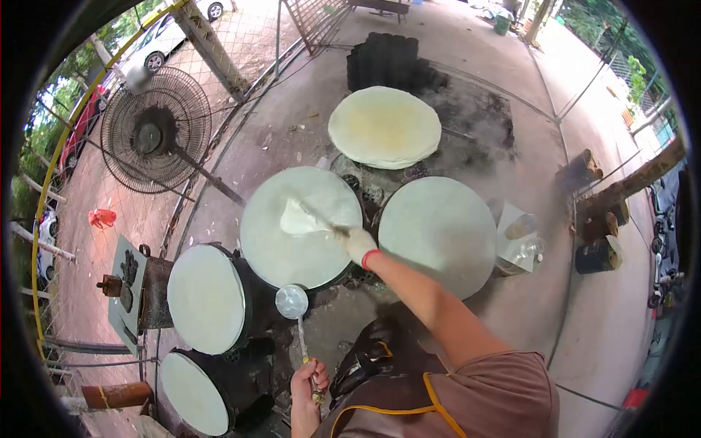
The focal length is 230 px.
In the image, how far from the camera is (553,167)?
5.173 feet

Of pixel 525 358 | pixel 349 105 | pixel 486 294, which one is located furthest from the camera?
pixel 486 294

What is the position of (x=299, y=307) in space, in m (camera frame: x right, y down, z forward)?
(-0.150, 0.238, 0.586)

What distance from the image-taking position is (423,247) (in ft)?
2.04

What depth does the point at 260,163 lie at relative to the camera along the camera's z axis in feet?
5.88

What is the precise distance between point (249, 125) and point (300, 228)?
183.3 cm

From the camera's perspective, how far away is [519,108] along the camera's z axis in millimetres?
1847

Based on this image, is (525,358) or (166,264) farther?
(166,264)

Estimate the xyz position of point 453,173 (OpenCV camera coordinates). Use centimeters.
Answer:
(81.0, -39.0, 163.3)

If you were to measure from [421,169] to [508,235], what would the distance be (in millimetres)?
910

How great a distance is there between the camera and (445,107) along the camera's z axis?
66.04 inches

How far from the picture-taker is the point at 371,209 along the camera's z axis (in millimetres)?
1029

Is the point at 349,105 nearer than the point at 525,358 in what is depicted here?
No

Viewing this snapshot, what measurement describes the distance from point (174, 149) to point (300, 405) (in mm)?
911

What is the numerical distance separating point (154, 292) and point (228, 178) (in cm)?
138.0

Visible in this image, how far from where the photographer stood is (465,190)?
2.195 feet

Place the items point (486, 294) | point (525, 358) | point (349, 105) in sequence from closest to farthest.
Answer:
point (525, 358) < point (349, 105) < point (486, 294)

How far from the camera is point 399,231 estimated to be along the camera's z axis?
64.7 centimetres

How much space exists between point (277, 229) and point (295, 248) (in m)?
0.09

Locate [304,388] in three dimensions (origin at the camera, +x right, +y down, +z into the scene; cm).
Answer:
(-9.2, 31.5, 33.3)

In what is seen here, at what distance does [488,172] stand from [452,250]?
133.8 centimetres

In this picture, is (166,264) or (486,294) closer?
(166,264)

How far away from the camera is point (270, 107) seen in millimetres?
2011
